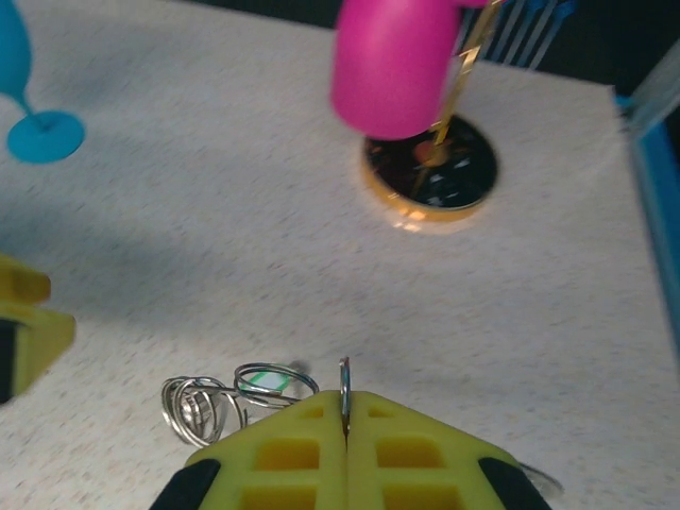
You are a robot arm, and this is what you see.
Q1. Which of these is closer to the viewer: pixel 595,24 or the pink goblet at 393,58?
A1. The pink goblet at 393,58.

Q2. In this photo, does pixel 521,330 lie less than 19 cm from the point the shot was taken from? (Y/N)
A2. N.

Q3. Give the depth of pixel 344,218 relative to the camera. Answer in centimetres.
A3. 42.7 cm.

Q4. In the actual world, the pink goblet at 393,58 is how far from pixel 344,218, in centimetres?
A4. 19.8 cm.

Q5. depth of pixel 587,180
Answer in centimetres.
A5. 48.9 cm.

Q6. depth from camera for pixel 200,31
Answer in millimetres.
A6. 551 mm.

